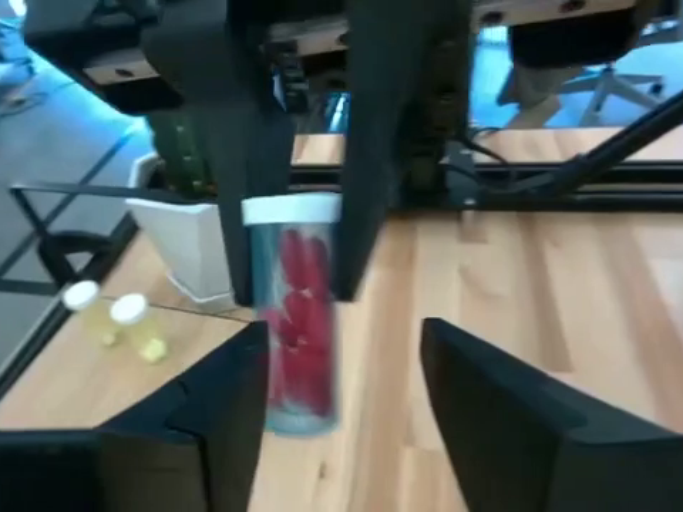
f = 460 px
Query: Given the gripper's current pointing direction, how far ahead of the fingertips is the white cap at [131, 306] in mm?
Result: 226 millimetres
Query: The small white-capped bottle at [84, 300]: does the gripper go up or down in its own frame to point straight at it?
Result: down
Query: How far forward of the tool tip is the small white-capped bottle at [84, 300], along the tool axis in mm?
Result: 244 millimetres
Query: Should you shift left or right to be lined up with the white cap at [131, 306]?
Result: left
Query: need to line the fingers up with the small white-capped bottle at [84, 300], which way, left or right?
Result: left
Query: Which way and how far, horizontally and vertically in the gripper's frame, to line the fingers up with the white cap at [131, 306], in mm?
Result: left by 143 millimetres, then down by 100 millimetres
